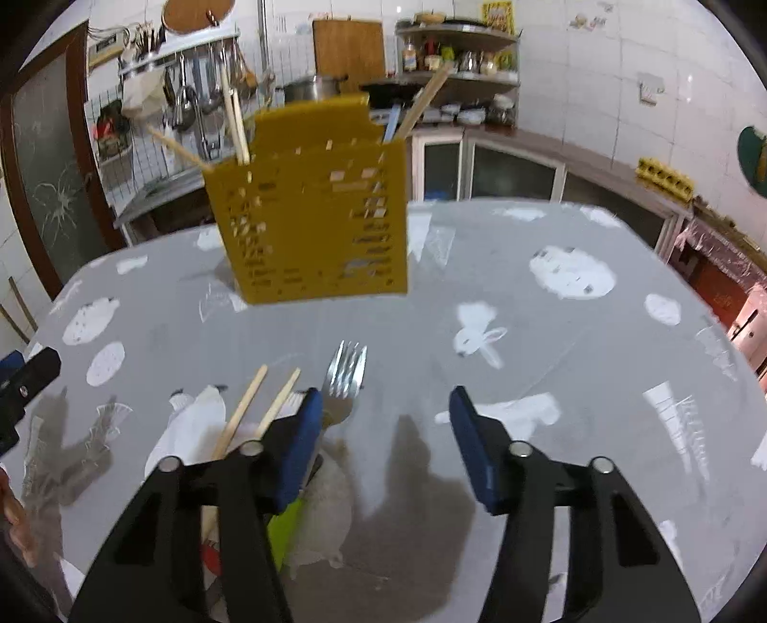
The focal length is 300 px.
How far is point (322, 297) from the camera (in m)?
0.257
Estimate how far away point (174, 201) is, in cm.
78.0
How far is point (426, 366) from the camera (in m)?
0.197
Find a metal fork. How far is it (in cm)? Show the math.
Position in the image: (342, 384)
Opposite edges: (324, 380), (359, 391)
Size in pixels = sqrt((359 - 324)^2 + (391 - 380)^2) = 37 px
Real size: about 2.4 cm
Depth = focal length * real size / size in pixels = 300 * 2.4 / 37 = 19.5 cm
